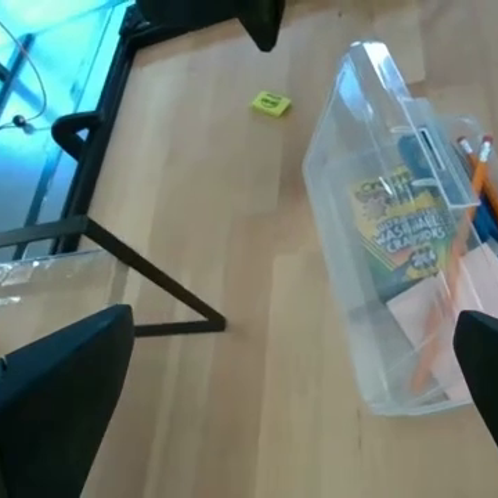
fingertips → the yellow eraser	0.422 m
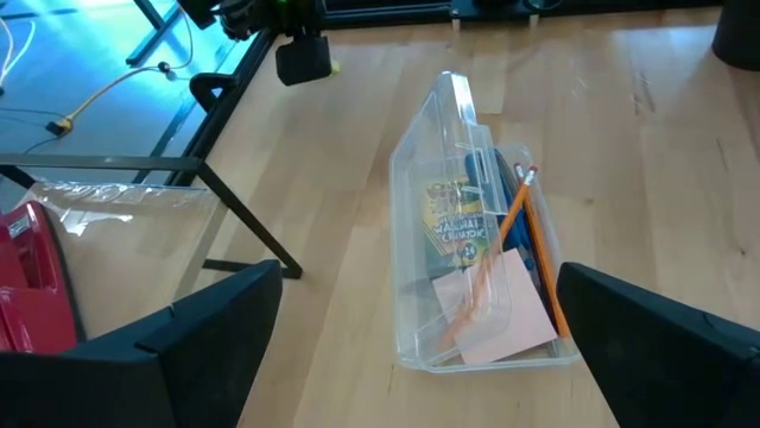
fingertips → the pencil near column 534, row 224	0.288 m
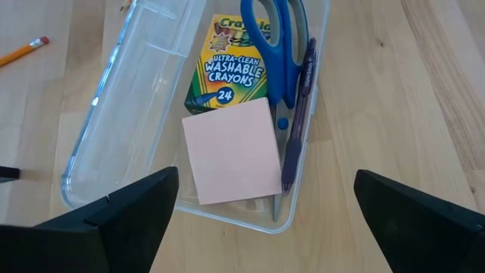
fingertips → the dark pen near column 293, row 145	0.089 m
